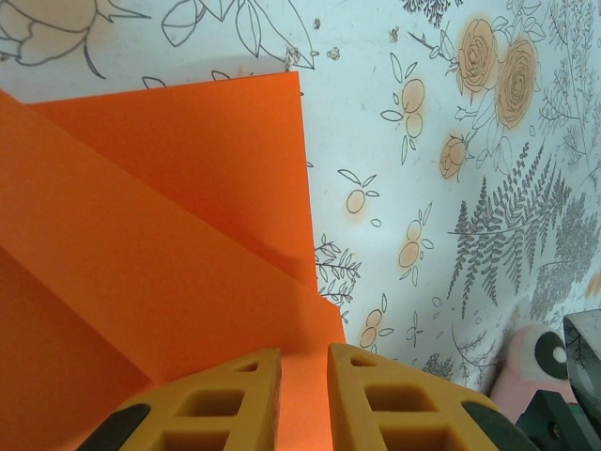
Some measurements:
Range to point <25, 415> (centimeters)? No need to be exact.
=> 7cm.
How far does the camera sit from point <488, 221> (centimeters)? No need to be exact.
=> 19cm.
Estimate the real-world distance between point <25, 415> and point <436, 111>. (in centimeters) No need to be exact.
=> 15cm.
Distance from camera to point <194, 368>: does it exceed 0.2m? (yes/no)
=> No.
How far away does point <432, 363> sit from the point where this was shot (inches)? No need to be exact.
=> 7in.
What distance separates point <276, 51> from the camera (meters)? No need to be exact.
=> 0.09m.
